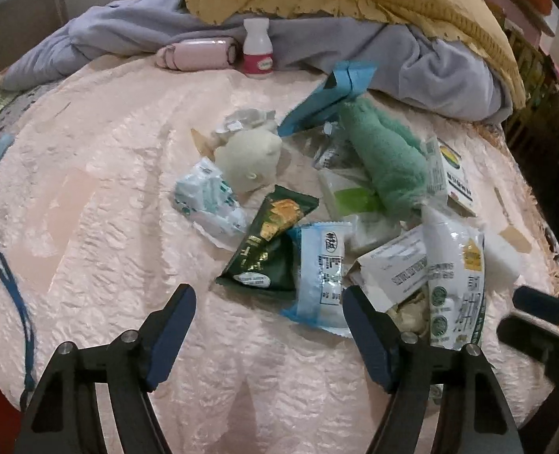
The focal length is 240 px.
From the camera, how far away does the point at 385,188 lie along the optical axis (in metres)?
0.174

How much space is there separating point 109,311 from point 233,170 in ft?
0.473

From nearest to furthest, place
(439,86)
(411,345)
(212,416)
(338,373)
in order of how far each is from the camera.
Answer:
1. (411,345)
2. (212,416)
3. (338,373)
4. (439,86)

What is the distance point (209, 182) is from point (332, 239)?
95mm

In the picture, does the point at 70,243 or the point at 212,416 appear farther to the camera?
the point at 70,243

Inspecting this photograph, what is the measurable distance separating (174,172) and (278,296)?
13.1cm

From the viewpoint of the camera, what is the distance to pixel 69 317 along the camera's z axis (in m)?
0.121

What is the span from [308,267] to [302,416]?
3.68 inches

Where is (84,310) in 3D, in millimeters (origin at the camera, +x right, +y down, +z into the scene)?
(-144, 62, 129)

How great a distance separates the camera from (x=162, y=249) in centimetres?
14.0

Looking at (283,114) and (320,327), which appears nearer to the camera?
(320,327)

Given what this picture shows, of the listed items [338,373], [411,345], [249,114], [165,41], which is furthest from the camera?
[165,41]

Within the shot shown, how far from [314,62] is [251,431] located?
45.2cm

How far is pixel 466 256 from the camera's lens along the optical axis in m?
0.123

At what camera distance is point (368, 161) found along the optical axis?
181 millimetres

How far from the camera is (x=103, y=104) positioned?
0.285 meters

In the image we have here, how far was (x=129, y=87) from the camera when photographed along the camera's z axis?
1.032 feet

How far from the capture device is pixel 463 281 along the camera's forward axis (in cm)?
11.7

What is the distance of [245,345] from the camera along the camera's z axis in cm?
13.7

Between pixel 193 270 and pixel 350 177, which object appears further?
pixel 350 177

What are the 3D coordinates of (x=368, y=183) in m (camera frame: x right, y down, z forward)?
(0.076, -0.037, 0.195)

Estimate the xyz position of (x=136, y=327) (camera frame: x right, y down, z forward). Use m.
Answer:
(-0.095, 0.067, 0.132)

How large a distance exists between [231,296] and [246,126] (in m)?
0.154
